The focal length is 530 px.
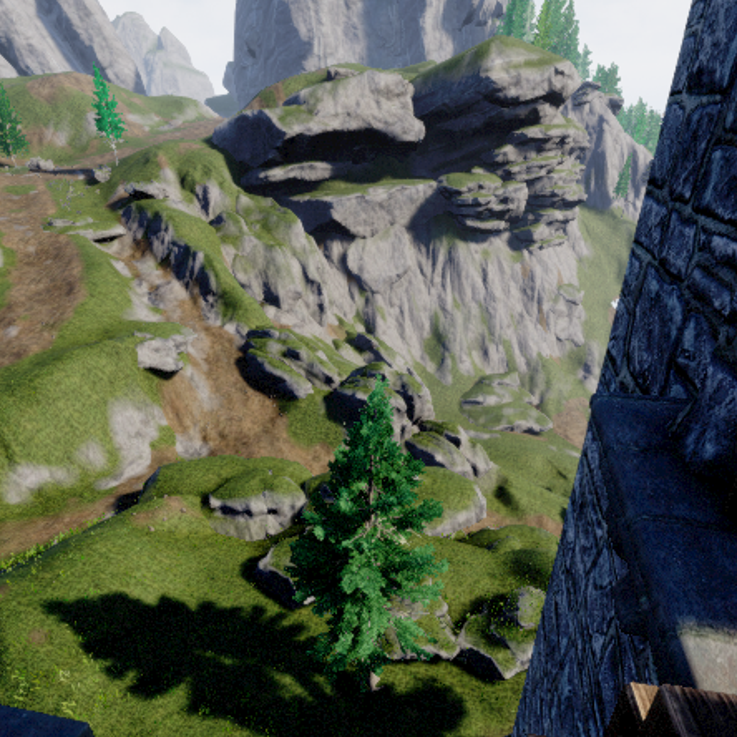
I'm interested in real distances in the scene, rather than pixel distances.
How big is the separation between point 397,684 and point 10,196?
2610 inches

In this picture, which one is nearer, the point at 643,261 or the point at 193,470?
the point at 643,261

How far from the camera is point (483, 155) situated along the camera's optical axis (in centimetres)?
7878

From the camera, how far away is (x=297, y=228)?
6538cm

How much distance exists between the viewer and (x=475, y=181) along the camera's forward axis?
76.0m

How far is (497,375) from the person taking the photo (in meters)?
76.0

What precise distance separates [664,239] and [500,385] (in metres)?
71.9

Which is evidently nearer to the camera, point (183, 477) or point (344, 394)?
point (183, 477)

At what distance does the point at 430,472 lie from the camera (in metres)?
31.6

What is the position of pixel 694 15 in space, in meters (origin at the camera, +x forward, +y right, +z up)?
(4.21, 2.23, 2.41)

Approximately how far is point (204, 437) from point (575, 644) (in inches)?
1481

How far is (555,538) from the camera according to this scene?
98.4 feet

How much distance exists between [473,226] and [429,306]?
40.6 feet

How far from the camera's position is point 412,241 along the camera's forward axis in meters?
77.4

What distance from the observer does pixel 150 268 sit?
53188 millimetres

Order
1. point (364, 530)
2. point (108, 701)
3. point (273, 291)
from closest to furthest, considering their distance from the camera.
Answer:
point (364, 530) < point (108, 701) < point (273, 291)

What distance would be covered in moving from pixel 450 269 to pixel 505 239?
11760mm

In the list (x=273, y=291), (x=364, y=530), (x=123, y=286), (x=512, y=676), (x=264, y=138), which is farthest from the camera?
(x=264, y=138)

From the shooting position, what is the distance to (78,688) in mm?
16939

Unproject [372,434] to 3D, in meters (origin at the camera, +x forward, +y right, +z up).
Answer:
(14.53, 0.08, -1.84)

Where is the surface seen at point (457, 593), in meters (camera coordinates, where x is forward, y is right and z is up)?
(23.63, 3.99, -10.23)

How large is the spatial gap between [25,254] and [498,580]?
1961 inches

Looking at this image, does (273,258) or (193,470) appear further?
(273,258)
